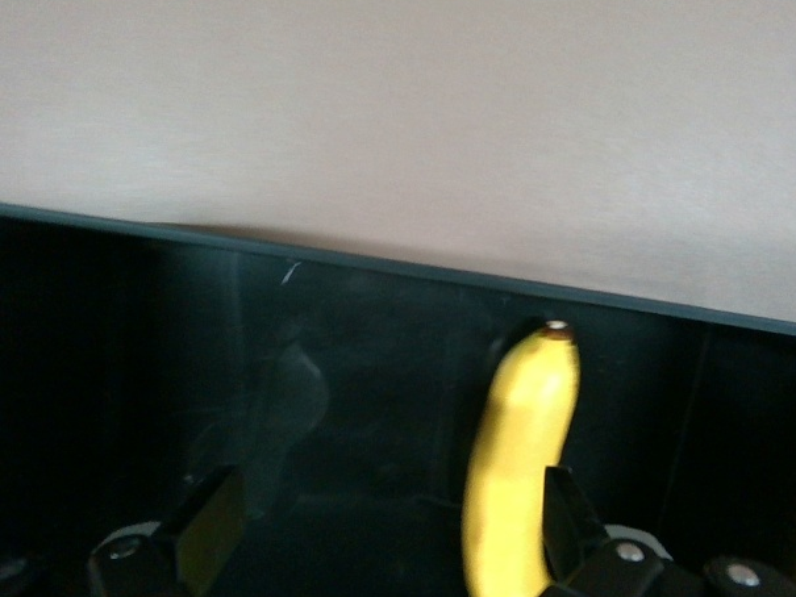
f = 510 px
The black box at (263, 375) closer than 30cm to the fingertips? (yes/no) yes
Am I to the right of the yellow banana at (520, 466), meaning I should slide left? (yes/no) no
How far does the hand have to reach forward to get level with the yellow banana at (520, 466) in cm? 6.3cm
